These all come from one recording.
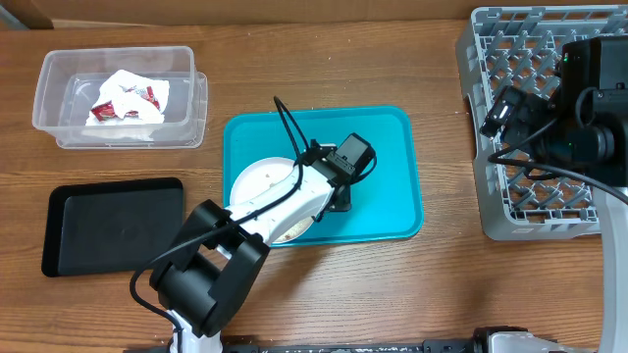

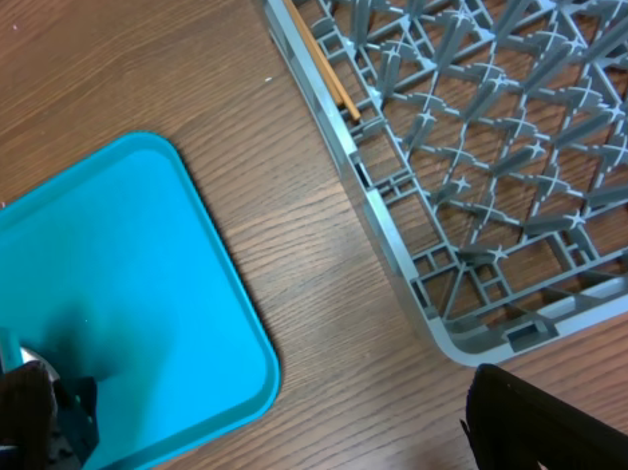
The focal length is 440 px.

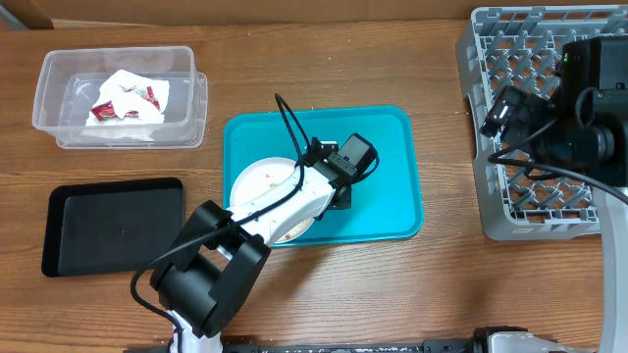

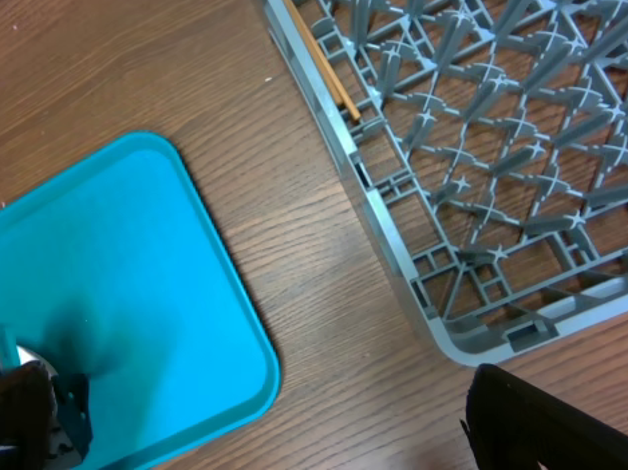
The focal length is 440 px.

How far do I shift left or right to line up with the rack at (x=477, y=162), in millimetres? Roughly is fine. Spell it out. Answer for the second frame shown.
Right by one hundred eighty-four millimetres
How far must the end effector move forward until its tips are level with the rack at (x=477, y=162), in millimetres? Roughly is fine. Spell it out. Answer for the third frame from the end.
Two hundred eighty-six millimetres
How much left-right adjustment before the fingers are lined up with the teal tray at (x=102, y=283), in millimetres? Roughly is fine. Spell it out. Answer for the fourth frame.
Left by one hundred sixty-four millimetres
